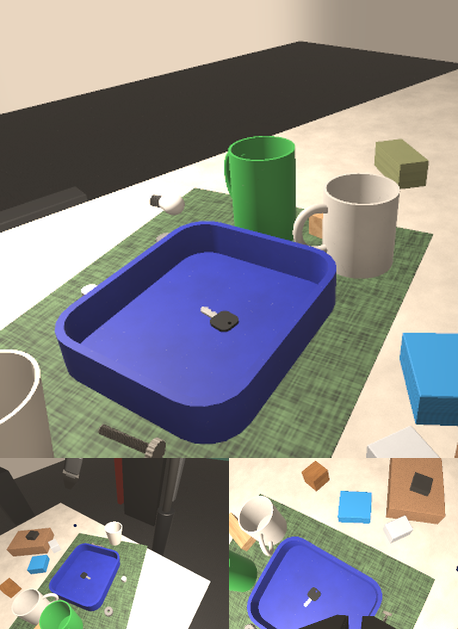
> Report the depth value at the tray at 295,583. Round it.
43 centimeters
> How far back is the mug at 258,518 relative to pixel 248,605, as seen by the camera? Round it.
8 centimeters
> Quick one: depth of the block at 397,528? Round it.
42 centimeters
> What depth does the camera see the key at 313,595 at? Round it.
42 centimeters
> Depth to pixel 438,563, please. Round it.
43 centimeters
> Depth of pixel 327,573 from the viewer? Round it.
43 centimeters
> Pixel 241,595: more than 31 centimeters from the lens or not?
yes
